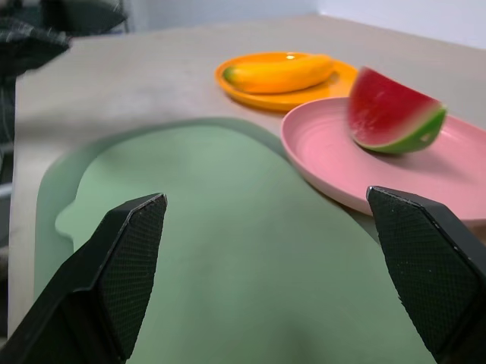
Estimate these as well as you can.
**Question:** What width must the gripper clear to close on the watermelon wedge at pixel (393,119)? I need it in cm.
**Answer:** 5.6 centimeters

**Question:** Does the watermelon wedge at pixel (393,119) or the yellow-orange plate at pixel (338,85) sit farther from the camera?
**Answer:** the yellow-orange plate

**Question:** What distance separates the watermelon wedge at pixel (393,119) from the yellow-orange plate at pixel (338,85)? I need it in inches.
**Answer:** 6.7 inches

